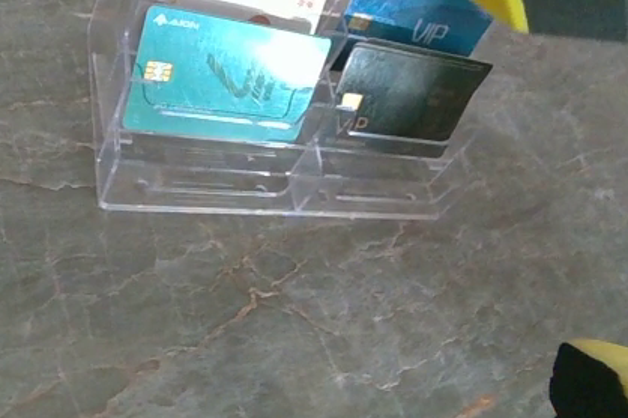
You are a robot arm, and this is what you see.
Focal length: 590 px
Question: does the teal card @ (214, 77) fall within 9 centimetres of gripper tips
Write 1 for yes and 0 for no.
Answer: 0

